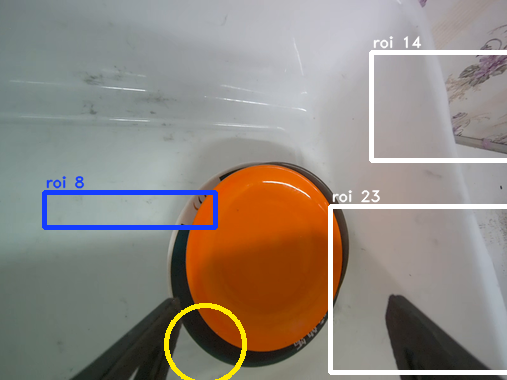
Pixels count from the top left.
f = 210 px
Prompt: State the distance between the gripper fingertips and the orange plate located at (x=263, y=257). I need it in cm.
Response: Around 10.8 cm to the orange plate located at (x=263, y=257).

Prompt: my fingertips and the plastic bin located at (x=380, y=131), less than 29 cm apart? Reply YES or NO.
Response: YES

